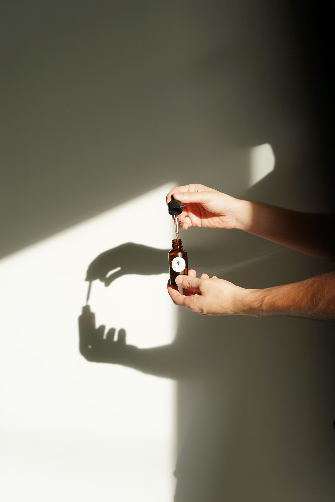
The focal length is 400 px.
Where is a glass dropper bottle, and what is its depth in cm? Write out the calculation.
Pixel: (177, 245)
Opposite edges: (172, 195), (176, 284)
Apparent size = √((176 - 172)² + (284 - 195)²) = 89 px
Real size ≈ 14.2 cm
Depth = focal length × real size / apparent size = 400 × 14.2 / 89 = 63.8 cm
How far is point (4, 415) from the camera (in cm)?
73.5
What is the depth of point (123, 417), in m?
0.734
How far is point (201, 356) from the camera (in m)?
0.741
